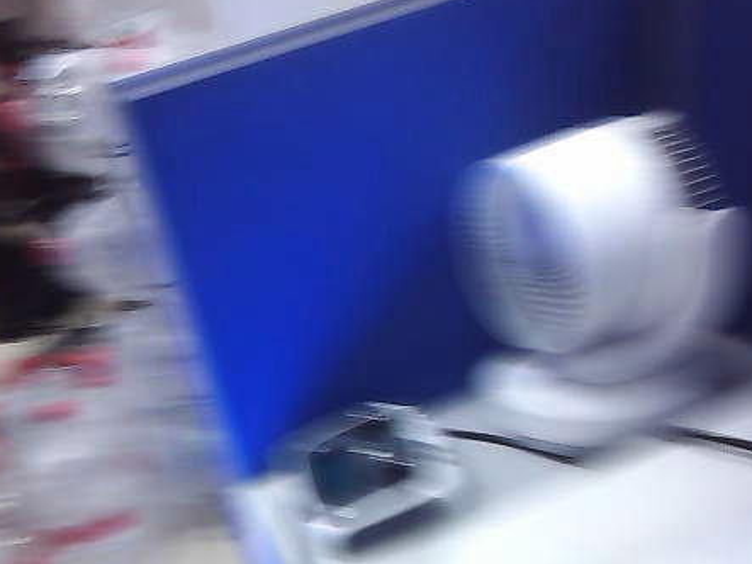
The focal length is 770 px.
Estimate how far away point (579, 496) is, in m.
0.654
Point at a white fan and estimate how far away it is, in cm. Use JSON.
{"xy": [603, 235], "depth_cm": 67.3}
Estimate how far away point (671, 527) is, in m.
0.597
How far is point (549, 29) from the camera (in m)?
0.774
